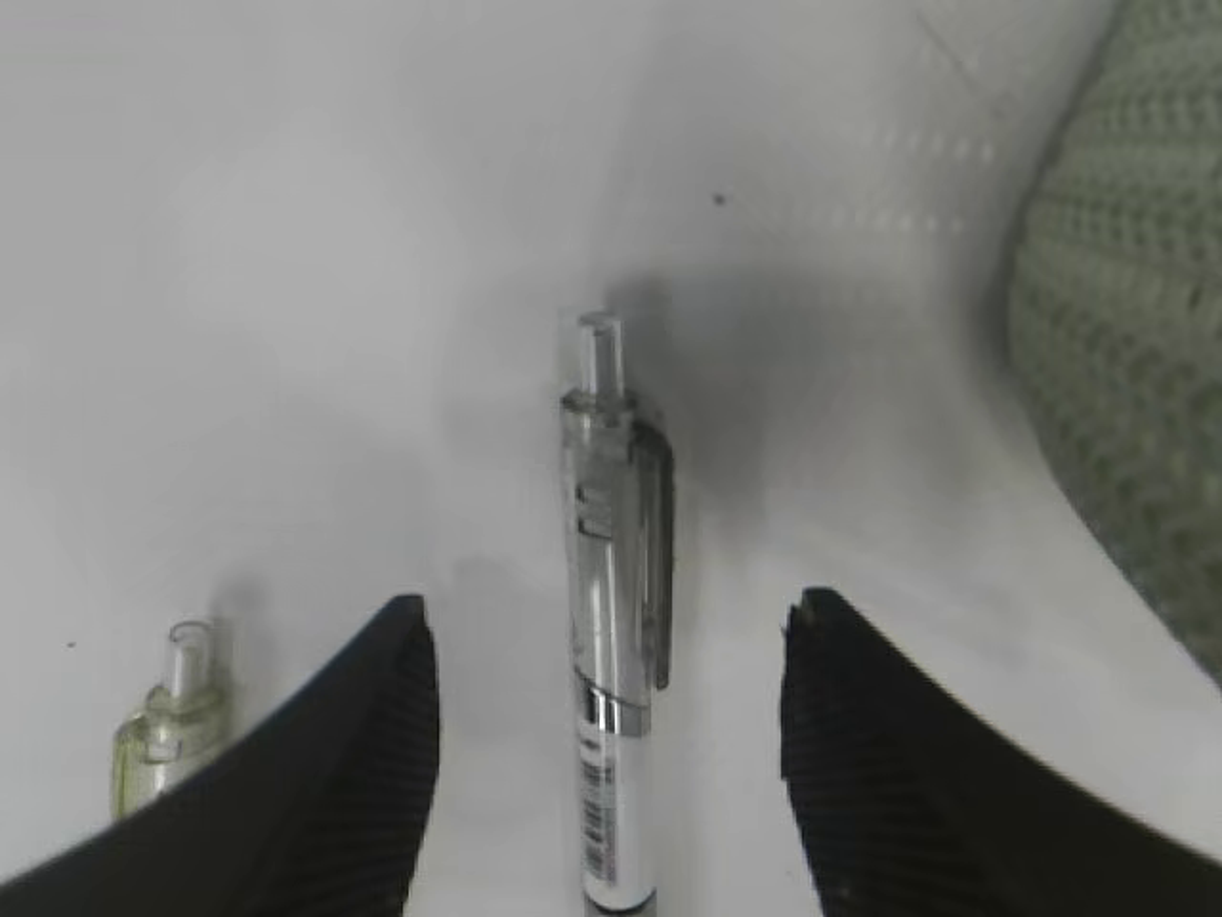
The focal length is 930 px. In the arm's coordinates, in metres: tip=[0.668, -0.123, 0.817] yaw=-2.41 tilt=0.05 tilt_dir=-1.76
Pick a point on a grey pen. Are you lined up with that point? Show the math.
Grey pen: at (615, 629)
Going straight down, the gripper lands at: (601, 571)
Error right in the image ≈ 0.002 m
Error up in the image ≈ -0.010 m
Image right, in the arm's axes = (cos(yaw), sin(yaw)) = (cos(-2.41), sin(-2.41)) = (-0.744, -0.668)
Image up, in the arm's axes = (-sin(yaw), cos(yaw)) = (0.668, -0.744)
Move = error right × image right + error up × image up = 0.002 × (-0.744, -0.668) + (-0.010) × (0.668, -0.744) = (-0.008, 0.006) m
Goal = tip + move = (0.668, -0.123) + (-0.008, 0.006) = (0.660, -0.117) m
Length of the move = √((-0.008)² + 0.006²) = 0.010 m
Lined up (within 0.02 m)? 0.010 < 0.02, so yes
